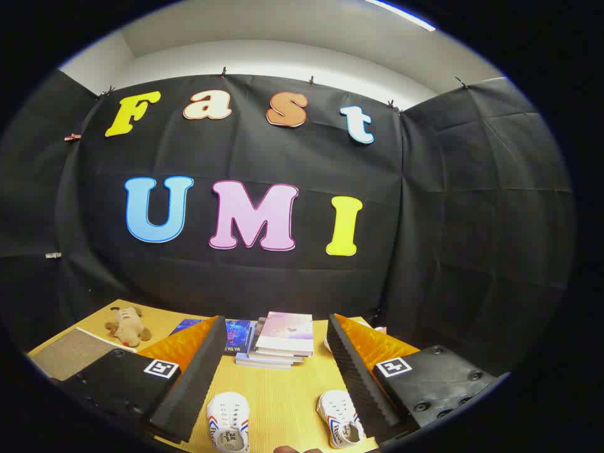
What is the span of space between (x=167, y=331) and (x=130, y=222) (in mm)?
562

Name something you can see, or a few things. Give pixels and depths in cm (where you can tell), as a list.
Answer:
- dark blue book (234, 333): 53.2 cm
- plush toy (128, 326): 41.5 cm
- brownish mat (71, 356)
- wooden table (282, 393)

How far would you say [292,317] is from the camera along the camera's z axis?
25.33 inches

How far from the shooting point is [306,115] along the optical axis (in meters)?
0.901

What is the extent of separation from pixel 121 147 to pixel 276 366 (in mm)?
1244

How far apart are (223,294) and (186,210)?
439 mm

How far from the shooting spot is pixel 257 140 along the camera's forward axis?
32.54 inches

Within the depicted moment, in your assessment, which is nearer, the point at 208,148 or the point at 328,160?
the point at 208,148

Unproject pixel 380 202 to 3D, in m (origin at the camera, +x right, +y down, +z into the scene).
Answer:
(0.404, -0.143, 0.996)

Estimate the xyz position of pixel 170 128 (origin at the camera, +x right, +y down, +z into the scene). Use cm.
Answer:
(-59.4, -54.4, 71.8)

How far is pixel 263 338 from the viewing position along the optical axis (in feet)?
1.612

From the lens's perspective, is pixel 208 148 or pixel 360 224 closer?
pixel 208 148

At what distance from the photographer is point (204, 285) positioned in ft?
2.553

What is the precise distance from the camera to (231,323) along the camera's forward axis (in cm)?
59.9

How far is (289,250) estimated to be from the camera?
34.30 inches

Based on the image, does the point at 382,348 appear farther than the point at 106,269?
No

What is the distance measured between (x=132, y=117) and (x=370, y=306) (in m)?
1.741

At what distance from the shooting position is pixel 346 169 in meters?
0.947
